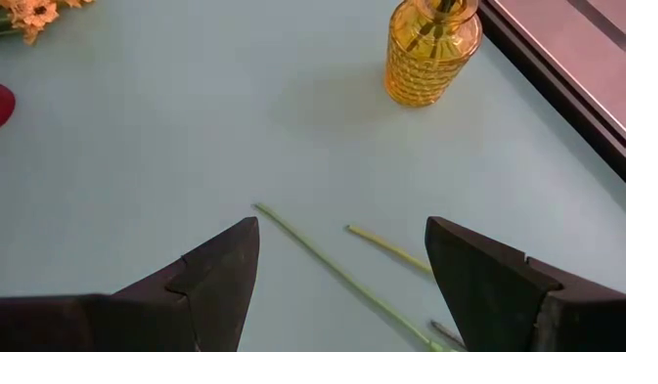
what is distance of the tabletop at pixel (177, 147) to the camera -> 30.4 cm.
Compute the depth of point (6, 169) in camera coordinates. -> 30.4 cm.
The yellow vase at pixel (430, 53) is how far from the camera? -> 24.1 cm.
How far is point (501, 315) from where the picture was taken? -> 7.0 cm.
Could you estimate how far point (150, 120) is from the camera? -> 31.6 cm.
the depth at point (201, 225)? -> 27.8 cm.
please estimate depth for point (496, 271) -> 7.1 cm.
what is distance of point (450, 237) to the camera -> 9.0 cm.
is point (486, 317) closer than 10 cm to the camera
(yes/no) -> Yes.
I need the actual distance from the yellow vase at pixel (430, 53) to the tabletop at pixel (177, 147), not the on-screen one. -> 24.0 cm.
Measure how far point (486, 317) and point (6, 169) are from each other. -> 41.4 cm.
